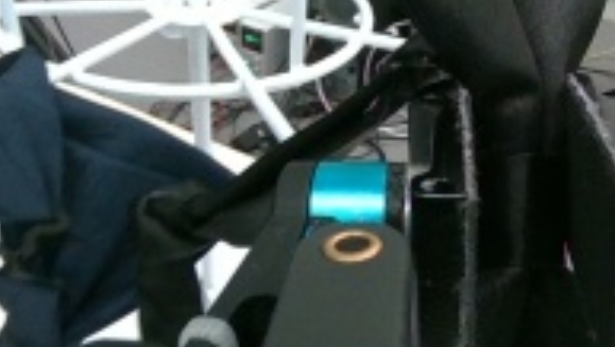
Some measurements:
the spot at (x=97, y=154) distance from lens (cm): 15.6
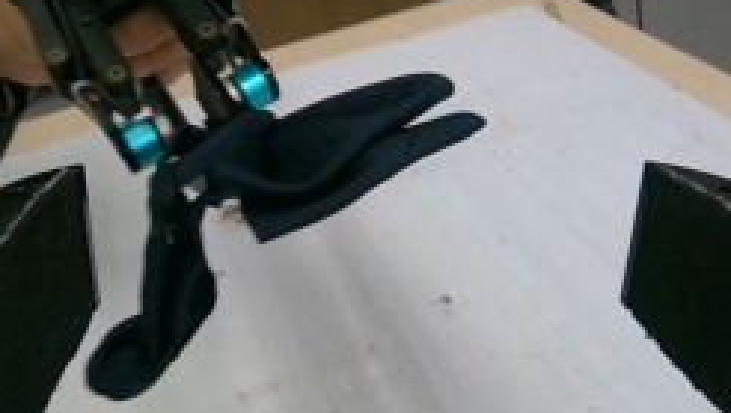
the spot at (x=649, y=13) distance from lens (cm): 203.3
